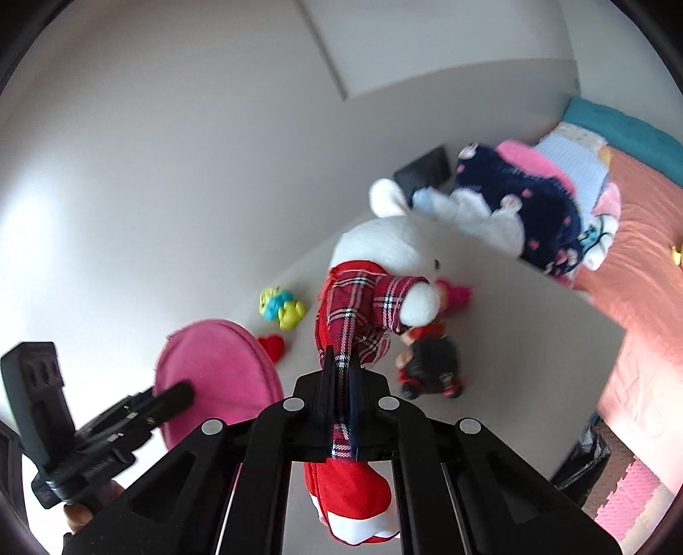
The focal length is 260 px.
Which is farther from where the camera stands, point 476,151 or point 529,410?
point 476,151

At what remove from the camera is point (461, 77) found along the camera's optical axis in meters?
0.449

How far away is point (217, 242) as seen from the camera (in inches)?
15.32

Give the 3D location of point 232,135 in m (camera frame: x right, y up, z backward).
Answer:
(-0.162, 0.227, -0.320)

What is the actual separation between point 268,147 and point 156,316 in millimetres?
345

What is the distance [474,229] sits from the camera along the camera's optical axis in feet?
1.246

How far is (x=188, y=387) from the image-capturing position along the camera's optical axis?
0.499 feet

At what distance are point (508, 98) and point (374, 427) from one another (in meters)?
0.995

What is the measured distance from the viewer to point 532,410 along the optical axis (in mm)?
187

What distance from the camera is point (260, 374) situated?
15.8 centimetres

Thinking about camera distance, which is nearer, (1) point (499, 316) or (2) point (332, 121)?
(1) point (499, 316)

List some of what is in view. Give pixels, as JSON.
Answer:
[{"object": "white plush rabbit", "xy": [384, 252]}]

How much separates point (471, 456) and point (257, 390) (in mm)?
137

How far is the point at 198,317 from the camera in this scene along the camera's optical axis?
0.429m

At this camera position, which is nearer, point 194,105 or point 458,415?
point 458,415

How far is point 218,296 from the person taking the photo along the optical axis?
0.432 meters

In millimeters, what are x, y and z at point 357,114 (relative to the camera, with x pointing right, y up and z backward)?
(31, 312, -397)

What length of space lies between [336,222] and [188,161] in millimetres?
289
